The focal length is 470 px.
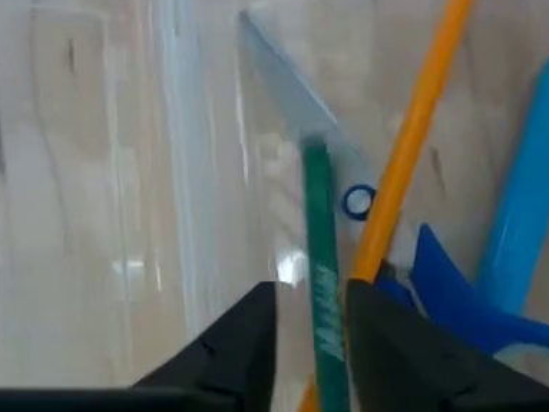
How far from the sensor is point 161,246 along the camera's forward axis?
16.5 centimetres

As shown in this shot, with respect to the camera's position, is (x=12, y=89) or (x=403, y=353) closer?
(x=403, y=353)

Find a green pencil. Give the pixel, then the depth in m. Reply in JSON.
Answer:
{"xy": [320, 290], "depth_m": 0.133}

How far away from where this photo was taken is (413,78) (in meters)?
0.15

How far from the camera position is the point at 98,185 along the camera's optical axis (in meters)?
0.17

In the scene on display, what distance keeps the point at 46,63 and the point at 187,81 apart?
0.06 meters

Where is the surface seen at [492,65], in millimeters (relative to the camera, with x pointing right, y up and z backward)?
(70, 45, -150)

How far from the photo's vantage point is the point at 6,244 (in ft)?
0.58

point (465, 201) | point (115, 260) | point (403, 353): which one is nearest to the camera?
point (403, 353)

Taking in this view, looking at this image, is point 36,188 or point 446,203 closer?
point 446,203

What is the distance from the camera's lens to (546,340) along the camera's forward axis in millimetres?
112

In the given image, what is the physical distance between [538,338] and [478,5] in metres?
0.11

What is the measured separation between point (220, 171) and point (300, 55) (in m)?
0.05

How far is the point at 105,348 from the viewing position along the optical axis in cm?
16.5

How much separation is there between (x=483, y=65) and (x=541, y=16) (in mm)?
23

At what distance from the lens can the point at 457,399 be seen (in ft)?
0.18

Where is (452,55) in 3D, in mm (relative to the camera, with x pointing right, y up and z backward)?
(57, 48, -151)

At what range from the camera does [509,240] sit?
5.13 inches
